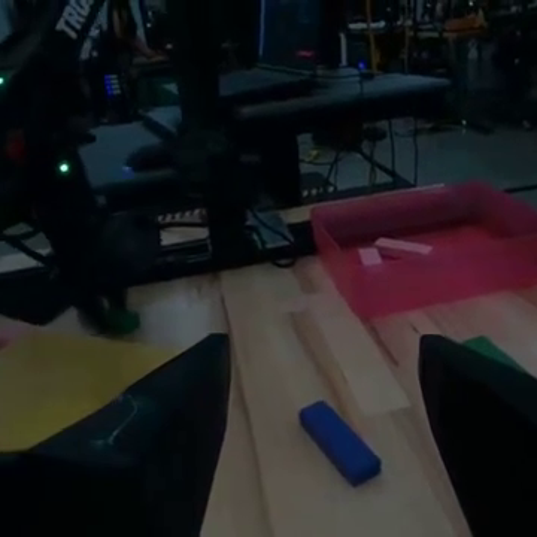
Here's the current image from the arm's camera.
| width of the blue block at pixel (x=348, y=452) in scene | 28 mm |
| est. length of the blue block at pixel (x=348, y=452) | 75 mm |
| foreground pick, the red tray at pixel (x=481, y=225) vs the blue block at pixel (x=348, y=452) | the blue block |
